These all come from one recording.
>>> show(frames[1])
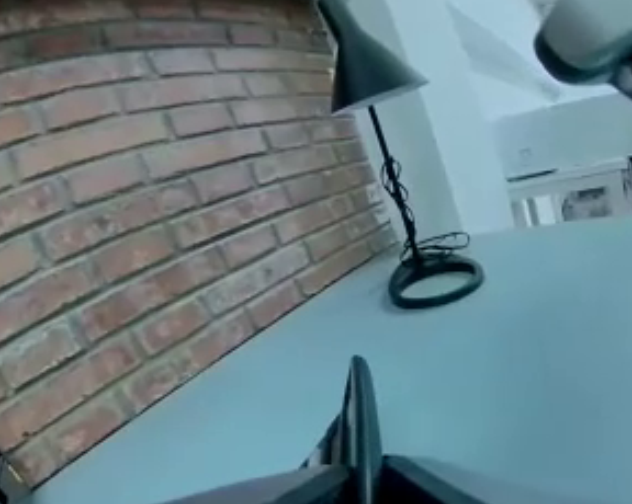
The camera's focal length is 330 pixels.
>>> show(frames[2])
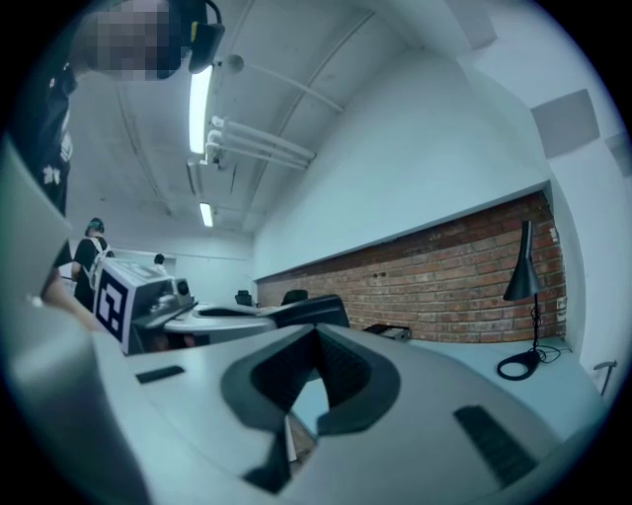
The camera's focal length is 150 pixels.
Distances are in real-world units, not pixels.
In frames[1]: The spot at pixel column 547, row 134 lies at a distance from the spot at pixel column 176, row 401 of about 53.6 in.
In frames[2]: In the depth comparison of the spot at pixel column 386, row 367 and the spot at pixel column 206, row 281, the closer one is the spot at pixel column 386, row 367.
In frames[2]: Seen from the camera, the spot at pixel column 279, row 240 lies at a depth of 96.2 in.
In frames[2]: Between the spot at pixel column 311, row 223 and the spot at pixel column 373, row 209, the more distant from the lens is the spot at pixel column 311, row 223.
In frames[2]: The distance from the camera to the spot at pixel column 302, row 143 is 71.5 in.
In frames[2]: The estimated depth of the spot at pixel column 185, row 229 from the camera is 138.0 in.
